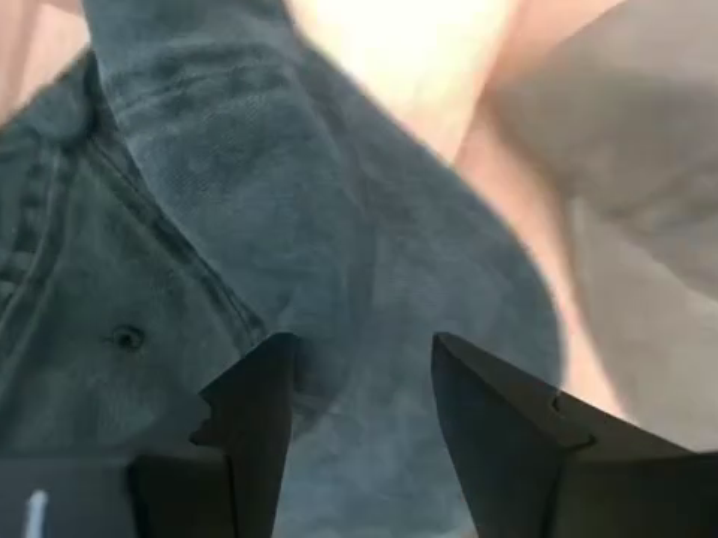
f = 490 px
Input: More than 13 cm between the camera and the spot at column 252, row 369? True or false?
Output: false
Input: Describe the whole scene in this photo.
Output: A close-up, slightly blurry view looks down at rumpled fabric items, with dark blue-grey and greenish denim-like cloth on the left and in the middle and a beige-grey cloth on the right. They lie on a light pinkish-tan surface. Two dark gripper fingers reach in from the bottom edge.
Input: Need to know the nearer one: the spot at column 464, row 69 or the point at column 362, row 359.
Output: point at column 362, row 359
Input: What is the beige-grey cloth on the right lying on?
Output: It is lying on a light pinkish-tan surface.
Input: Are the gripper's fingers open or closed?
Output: The gripper's fingers are open, with a gap between them.
